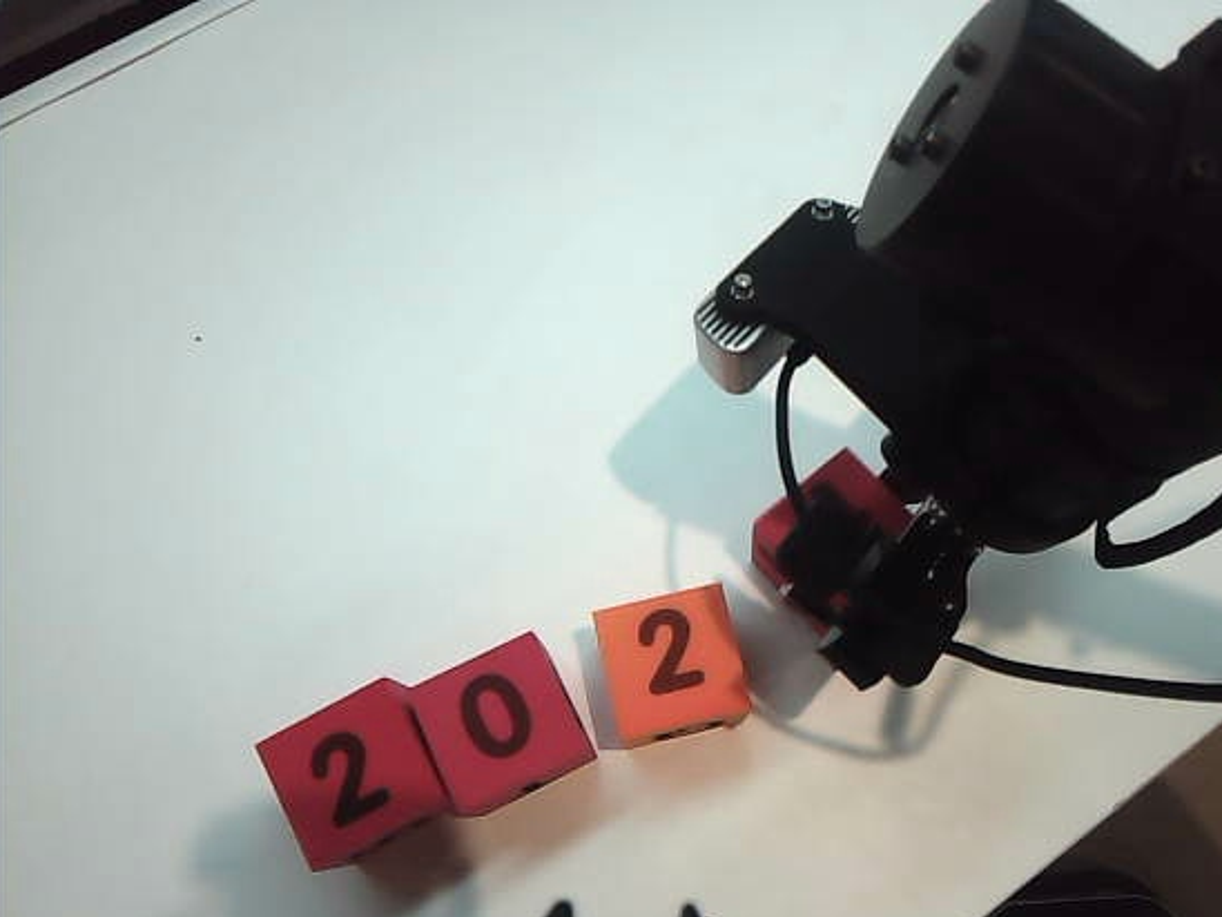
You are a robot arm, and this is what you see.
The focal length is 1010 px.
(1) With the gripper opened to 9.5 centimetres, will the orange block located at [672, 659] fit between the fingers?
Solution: yes
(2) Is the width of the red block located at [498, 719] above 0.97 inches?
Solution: yes
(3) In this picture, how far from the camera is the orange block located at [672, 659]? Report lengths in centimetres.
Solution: 38.2 centimetres
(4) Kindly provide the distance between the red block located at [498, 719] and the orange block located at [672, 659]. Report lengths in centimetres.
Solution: 6.8 centimetres
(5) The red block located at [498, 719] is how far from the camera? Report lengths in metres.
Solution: 0.373 metres
